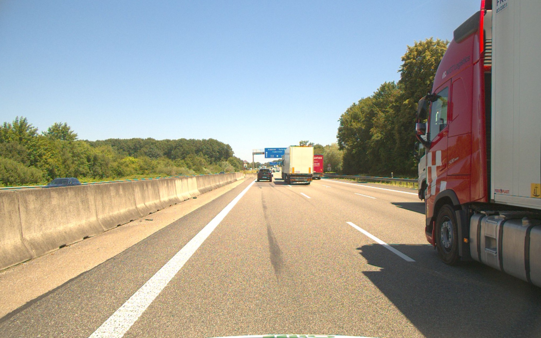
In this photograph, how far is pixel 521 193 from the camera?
18.1 ft

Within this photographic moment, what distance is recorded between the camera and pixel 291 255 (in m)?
8.20

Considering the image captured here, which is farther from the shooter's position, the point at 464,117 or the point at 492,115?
the point at 464,117

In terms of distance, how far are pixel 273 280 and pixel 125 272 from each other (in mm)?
2284

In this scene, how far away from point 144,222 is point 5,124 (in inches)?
2878

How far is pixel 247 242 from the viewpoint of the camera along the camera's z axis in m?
9.66

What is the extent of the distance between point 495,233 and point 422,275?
119 centimetres

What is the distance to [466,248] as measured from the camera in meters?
6.98

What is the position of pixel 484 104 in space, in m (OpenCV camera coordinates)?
(2.99, -0.84, 6.50)

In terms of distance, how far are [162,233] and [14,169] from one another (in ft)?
189

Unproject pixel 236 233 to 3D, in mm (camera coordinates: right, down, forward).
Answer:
(-932, 1541, 11008)

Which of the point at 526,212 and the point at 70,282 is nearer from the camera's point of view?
the point at 526,212

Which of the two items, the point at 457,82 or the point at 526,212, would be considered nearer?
the point at 526,212

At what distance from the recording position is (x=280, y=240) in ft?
32.9

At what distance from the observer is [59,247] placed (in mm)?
8833

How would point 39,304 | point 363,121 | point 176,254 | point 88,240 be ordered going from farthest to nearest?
point 363,121 > point 88,240 > point 176,254 > point 39,304

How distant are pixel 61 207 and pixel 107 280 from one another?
3.96 metres

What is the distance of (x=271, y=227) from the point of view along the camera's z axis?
12.2 meters

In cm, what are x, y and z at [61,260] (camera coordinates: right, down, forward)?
(-362, 153, 772)

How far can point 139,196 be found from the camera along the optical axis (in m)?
15.3

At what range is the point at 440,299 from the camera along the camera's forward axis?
5.47 m

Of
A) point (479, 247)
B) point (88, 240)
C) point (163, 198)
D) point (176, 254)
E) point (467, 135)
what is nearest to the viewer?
point (479, 247)

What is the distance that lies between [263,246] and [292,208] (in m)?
9.20
